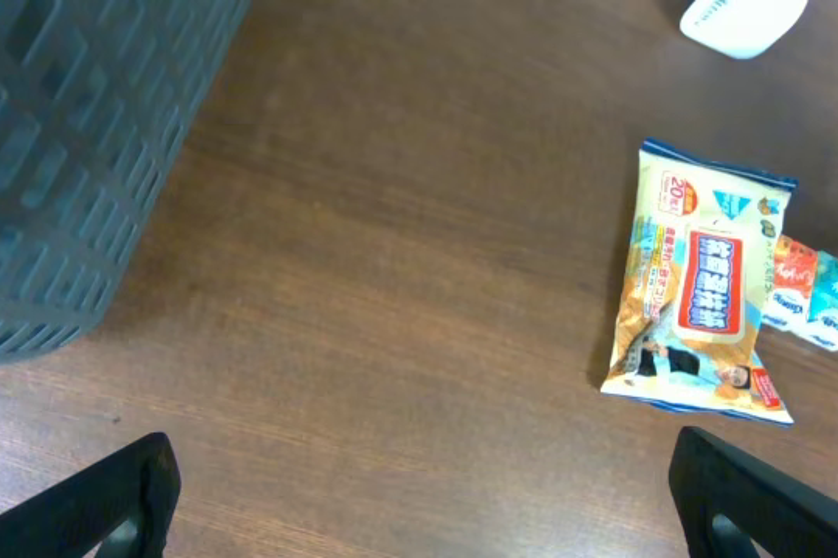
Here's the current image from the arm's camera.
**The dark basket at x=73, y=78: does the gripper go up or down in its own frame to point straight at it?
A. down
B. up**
B.

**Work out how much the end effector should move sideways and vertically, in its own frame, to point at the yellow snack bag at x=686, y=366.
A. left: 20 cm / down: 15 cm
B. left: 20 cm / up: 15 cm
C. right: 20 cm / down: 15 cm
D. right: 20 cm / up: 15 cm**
C.

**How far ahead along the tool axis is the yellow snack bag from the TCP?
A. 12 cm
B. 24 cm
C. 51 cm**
B.

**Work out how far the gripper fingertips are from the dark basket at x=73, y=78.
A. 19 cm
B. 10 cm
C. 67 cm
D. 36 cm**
A.

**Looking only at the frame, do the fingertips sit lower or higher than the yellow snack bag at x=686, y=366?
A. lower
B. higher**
A.

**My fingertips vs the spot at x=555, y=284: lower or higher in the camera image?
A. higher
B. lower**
B.

